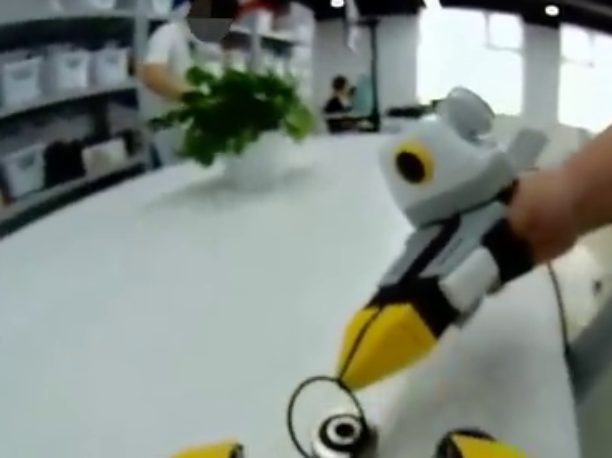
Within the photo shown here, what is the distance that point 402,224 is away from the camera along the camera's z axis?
524 millimetres

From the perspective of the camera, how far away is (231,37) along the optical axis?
10.004ft

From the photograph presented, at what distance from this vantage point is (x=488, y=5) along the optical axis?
12.643 ft

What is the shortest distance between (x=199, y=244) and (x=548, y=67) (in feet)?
17.574

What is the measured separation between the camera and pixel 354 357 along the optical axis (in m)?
0.154

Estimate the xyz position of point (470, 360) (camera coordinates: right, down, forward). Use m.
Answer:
(0.130, 0.102, 0.243)

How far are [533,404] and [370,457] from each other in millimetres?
126

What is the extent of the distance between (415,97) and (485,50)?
4.219ft

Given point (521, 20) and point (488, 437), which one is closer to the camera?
point (488, 437)

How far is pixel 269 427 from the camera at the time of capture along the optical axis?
8.05 inches

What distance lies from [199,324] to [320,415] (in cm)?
16.1

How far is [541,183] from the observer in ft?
0.652

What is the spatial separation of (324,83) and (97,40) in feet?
11.616

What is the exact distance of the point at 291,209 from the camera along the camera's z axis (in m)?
0.625

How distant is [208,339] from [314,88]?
5245 millimetres

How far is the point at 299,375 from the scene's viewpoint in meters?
0.249

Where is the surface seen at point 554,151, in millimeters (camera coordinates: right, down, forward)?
(3475, -1249, 4051)

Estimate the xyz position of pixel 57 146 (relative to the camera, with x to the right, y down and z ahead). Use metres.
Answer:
(-1.543, -0.568, 1.756)

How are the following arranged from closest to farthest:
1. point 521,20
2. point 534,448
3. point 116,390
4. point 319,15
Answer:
point 534,448
point 116,390
point 521,20
point 319,15

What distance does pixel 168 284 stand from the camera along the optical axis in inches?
15.84

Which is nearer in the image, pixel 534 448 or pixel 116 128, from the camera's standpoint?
pixel 534 448

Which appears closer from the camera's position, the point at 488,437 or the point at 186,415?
the point at 488,437

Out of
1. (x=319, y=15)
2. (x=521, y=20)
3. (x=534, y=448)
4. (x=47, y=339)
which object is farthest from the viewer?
(x=319, y=15)
